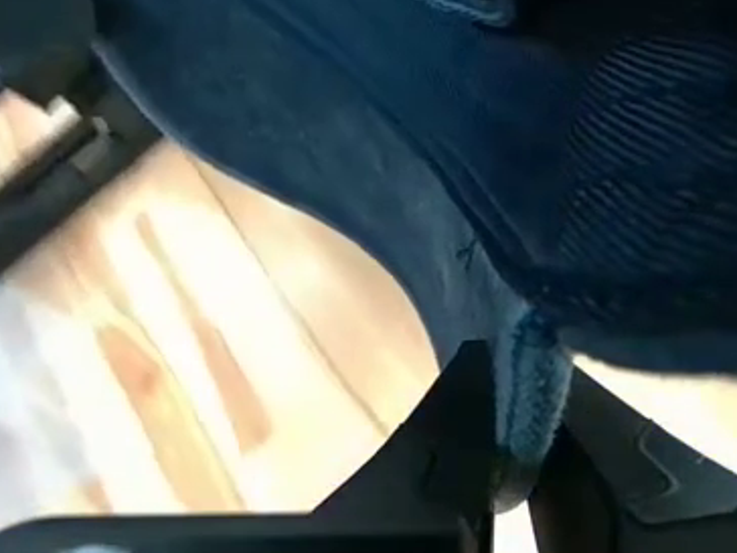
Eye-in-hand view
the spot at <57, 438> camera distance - 53.7 cm
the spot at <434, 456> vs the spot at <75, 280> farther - the spot at <75, 280>
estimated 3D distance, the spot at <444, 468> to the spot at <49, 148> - 64.4 cm
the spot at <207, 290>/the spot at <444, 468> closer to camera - the spot at <444, 468>
